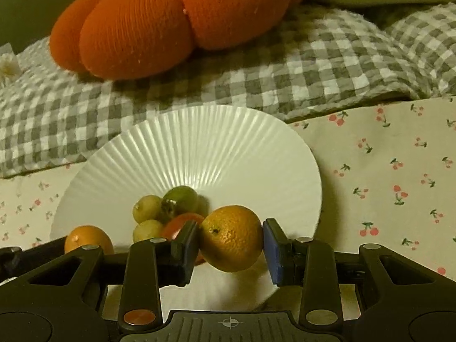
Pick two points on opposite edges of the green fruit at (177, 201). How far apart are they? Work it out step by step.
Physical size ≈ 2.9 cm
Endpoints: (161, 207), (197, 196)
Apparent size = √((197 - 161)² + (207 - 196)²) = 38 px
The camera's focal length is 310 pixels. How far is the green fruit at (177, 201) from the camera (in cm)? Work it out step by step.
Distance from the camera = focal length × physical size / apparent size = 310 × 2.9 / 38 = 23.7 cm
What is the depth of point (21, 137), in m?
0.34
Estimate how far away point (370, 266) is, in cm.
7.5
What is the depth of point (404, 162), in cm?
23.2
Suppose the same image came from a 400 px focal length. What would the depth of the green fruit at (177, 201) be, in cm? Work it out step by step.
Distance from the camera = focal length × physical size / apparent size = 400 × 2.9 / 38 = 30.5 cm
